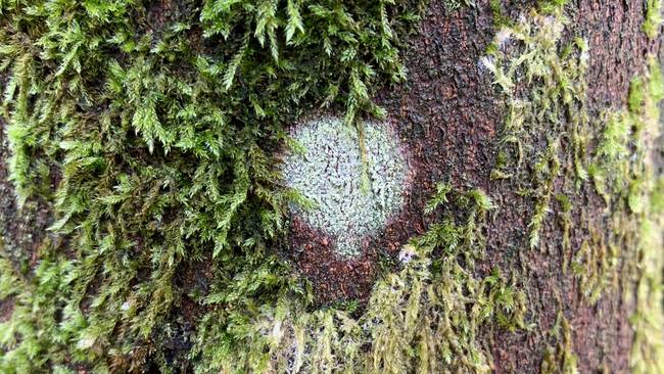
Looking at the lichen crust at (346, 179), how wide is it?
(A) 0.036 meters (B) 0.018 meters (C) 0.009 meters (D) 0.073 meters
(A)

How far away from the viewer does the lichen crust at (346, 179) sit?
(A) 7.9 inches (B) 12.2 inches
(A)

